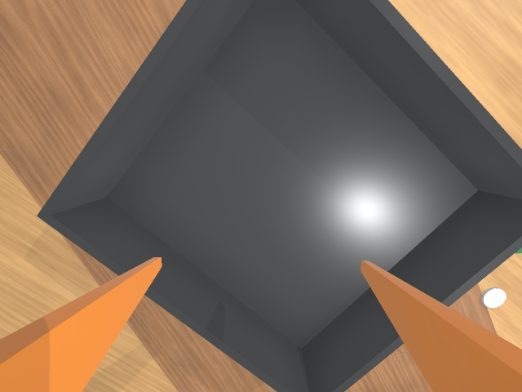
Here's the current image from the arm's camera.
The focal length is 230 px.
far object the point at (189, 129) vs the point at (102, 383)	The point at (102, 383).
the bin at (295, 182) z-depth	19.7 cm.
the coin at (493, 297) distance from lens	21.8 cm.
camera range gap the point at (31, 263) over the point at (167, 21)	4.7 cm.
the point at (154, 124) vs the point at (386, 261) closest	The point at (154, 124).
